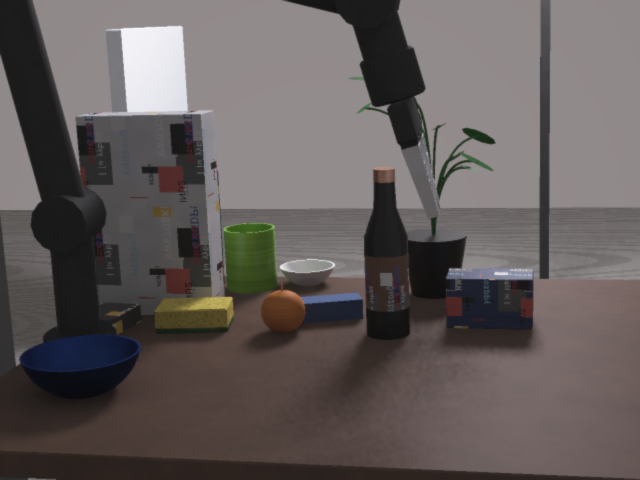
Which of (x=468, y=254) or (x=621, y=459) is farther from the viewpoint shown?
(x=468, y=254)

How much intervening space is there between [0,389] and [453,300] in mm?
611

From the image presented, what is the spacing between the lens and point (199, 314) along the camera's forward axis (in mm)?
1486

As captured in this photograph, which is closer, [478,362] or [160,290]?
[478,362]

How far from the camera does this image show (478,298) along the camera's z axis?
145.0cm

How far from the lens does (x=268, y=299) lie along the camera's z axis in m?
1.464

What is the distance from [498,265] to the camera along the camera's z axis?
4660 mm

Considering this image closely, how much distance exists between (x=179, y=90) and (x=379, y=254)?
8.626ft

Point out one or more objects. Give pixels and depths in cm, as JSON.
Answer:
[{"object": "bowl", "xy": [81, 358], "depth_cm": 132.7}]

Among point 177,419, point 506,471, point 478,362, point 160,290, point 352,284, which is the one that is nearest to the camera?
point 506,471

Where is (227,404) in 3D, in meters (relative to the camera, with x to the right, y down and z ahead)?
(-0.107, 0.190, 1.209)

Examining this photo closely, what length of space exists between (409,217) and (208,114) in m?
4.360

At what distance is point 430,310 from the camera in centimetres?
155.9

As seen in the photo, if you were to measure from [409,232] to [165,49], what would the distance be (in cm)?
229.4

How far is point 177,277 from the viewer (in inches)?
61.79

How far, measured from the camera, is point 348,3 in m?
1.219

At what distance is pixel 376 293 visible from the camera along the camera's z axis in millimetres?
1416

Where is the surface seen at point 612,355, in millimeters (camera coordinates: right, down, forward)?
(370, 146, 1325)
